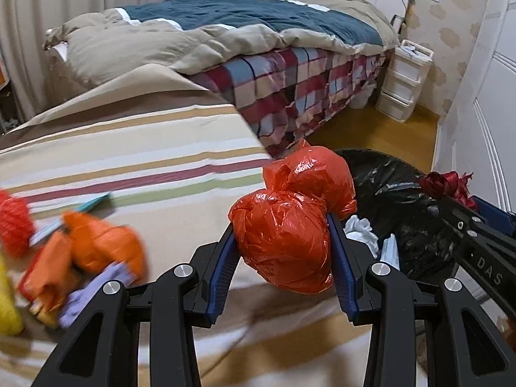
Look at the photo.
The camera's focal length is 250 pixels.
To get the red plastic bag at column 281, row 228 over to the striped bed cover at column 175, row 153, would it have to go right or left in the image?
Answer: left
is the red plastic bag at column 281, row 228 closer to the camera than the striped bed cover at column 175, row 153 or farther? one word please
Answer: closer
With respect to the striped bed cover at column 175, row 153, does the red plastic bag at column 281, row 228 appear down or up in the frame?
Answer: down
